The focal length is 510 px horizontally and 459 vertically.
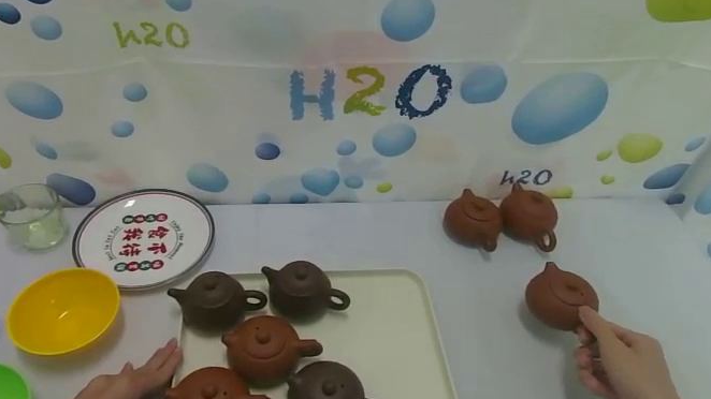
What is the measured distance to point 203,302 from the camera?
0.568 m

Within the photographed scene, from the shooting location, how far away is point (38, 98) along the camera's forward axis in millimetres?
551

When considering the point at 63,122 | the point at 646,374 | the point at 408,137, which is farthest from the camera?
the point at 408,137

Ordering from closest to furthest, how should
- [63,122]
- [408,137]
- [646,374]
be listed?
[646,374]
[63,122]
[408,137]

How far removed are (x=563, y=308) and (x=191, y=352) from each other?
1.399 feet

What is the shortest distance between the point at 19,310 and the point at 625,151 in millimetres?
798

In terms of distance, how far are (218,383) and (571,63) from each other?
1.846 feet

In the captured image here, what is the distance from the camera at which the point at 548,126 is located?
0.705 m

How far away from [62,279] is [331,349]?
1.045 feet

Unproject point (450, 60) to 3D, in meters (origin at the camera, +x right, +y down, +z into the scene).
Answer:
(0.109, -0.180, 0.595)

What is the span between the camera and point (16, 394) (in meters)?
0.488

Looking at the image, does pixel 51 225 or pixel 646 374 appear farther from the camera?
pixel 51 225

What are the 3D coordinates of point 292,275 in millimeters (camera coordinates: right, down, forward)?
(-72, 95, 589)

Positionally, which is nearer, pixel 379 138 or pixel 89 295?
pixel 89 295

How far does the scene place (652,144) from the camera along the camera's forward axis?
2.371ft

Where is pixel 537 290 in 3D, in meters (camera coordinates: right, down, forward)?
(0.216, 0.120, 0.640)

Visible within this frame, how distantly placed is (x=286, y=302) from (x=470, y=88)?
0.363 m

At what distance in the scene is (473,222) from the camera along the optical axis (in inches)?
27.89

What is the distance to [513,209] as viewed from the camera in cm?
73.4

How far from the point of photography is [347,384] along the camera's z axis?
0.529 m

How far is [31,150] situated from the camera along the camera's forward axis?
622 mm

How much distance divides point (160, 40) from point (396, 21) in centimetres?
25.5
